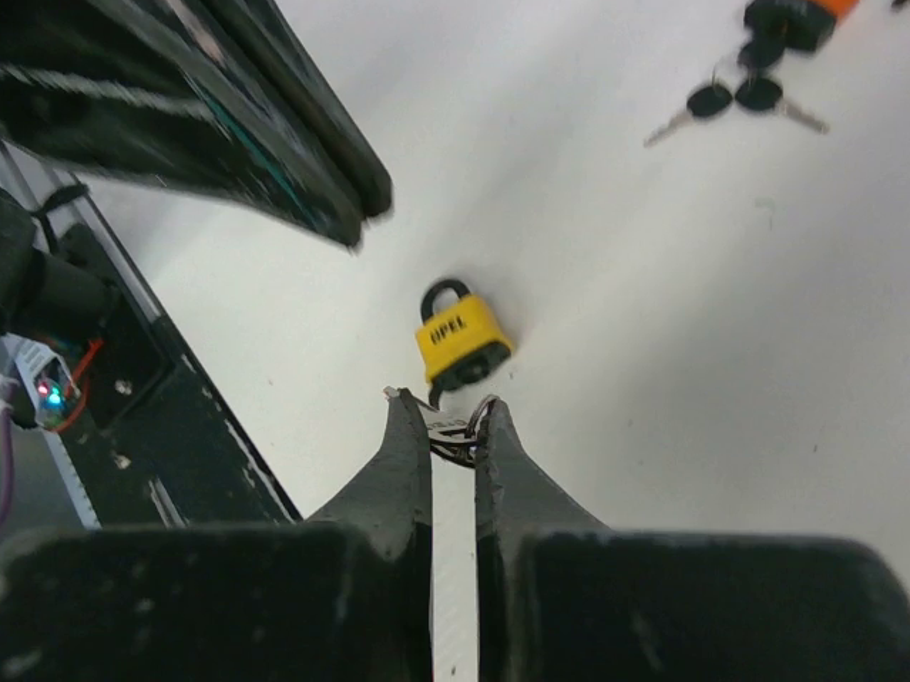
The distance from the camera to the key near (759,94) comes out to 13 inches.
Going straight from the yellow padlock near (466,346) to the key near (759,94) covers 9 inches.
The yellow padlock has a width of 2 inches.
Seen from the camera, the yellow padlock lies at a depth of 13 inches.
